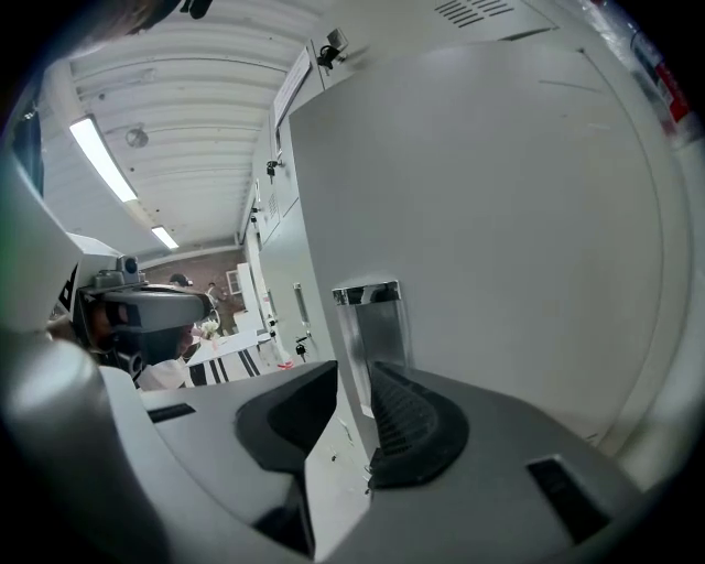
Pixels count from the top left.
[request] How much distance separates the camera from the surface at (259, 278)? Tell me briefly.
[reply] Along the camera's viewing axis, the surface at (259, 278) is 382.5cm out.
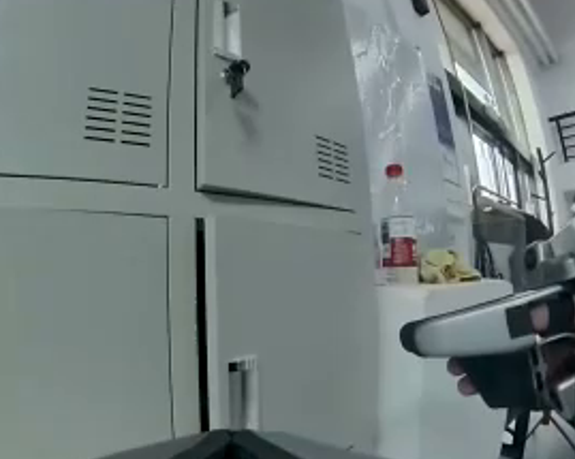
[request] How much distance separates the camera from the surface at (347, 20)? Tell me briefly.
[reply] Along the camera's viewing axis, the surface at (347, 20) is 71.8cm out.
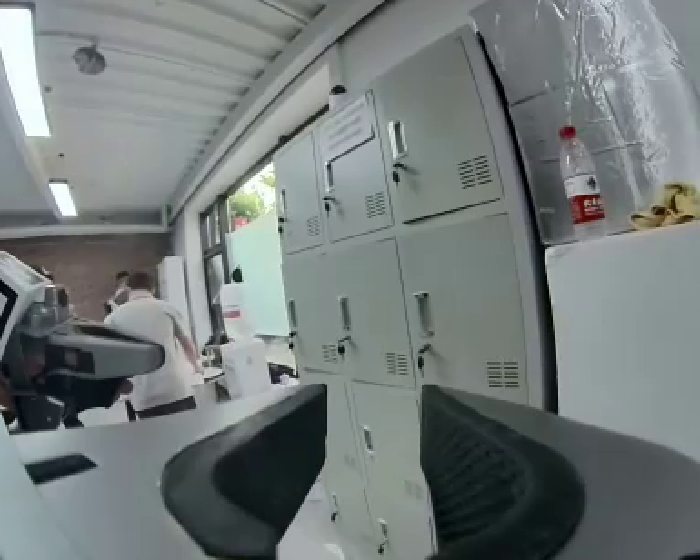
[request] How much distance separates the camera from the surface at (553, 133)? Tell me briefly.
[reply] Along the camera's viewing axis, the surface at (553, 133) is 45.1cm out.
